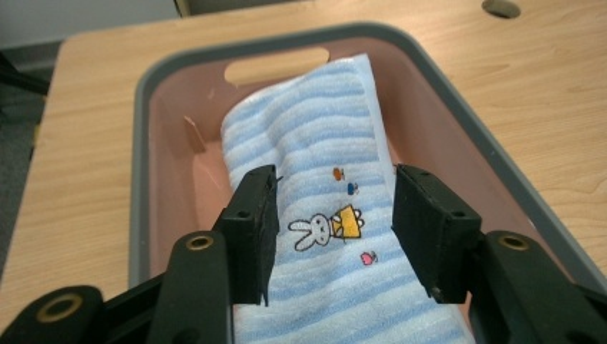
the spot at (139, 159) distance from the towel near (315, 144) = 111 mm.
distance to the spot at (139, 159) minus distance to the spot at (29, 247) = -66 mm.
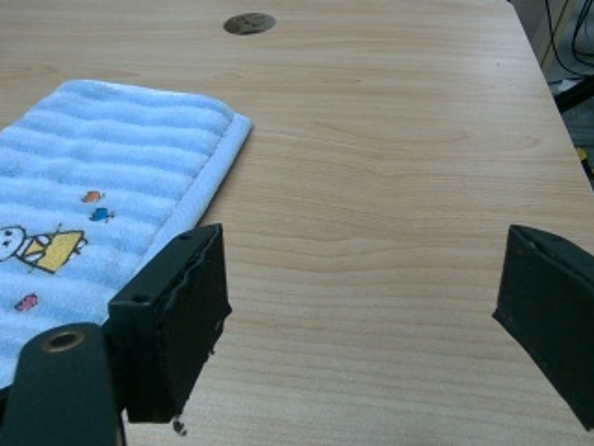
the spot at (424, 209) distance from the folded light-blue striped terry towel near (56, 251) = 178 mm.
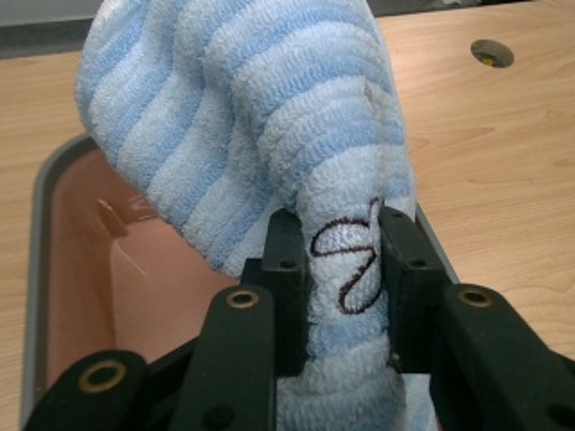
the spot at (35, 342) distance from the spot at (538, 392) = 183 mm.
